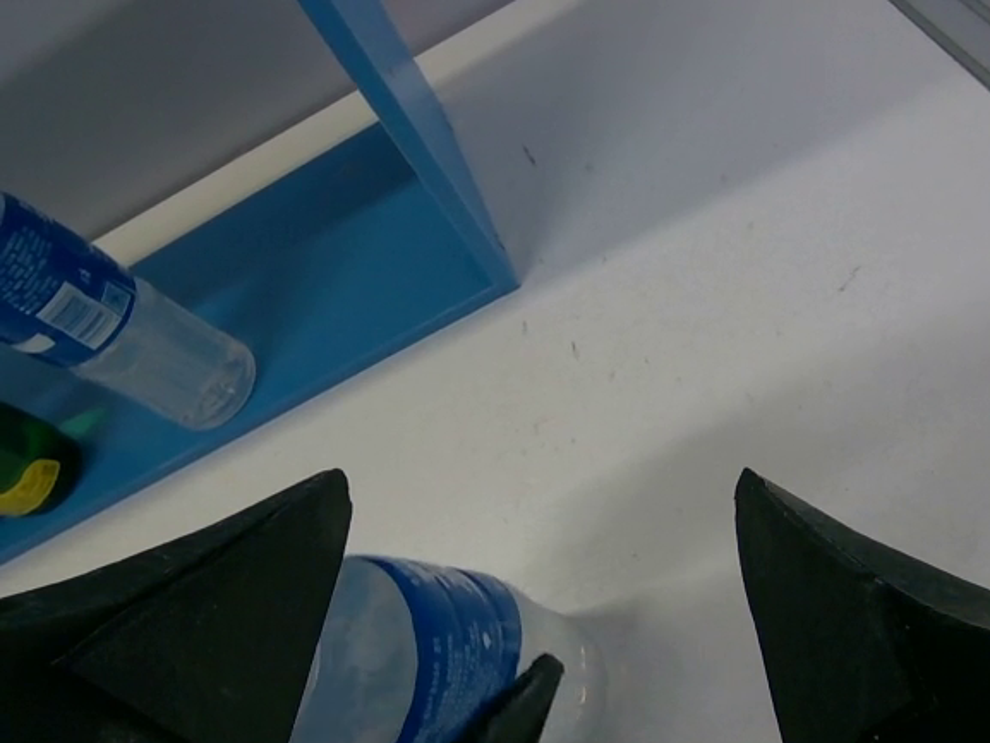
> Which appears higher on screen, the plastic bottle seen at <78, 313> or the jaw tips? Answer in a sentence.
The plastic bottle seen at <78, 313> is higher in the picture.
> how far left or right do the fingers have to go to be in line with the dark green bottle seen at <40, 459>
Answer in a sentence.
Seen from the wrist camera, the dark green bottle seen at <40, 459> is offset from the fingertips by 32.6 cm to the left.
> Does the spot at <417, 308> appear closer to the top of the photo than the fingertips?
Yes.
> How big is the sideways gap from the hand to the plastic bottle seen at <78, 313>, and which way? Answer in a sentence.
The sideways correction needed to align the end effector with the plastic bottle seen at <78, 313> is 23.4 cm to the left.
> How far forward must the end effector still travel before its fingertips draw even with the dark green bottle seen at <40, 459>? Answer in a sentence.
The fingertips would draw even with the dark green bottle seen at <40, 459> after a forward move of 16.1 cm.
